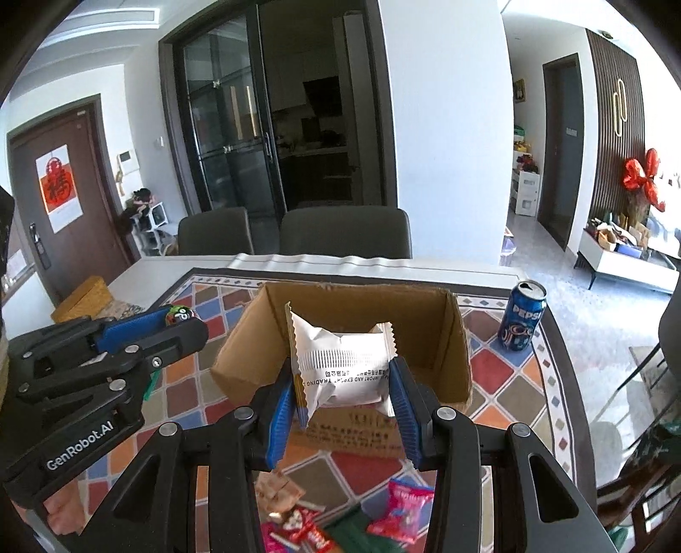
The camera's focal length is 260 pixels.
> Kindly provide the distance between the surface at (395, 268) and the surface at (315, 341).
Approximately 52 centimetres
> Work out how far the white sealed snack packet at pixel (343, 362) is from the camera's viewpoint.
Approximately 11 centimetres
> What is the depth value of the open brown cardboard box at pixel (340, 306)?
Approximately 32 centimetres
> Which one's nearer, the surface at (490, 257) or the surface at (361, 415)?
The surface at (361, 415)
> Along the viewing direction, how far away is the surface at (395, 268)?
Approximately 61 centimetres
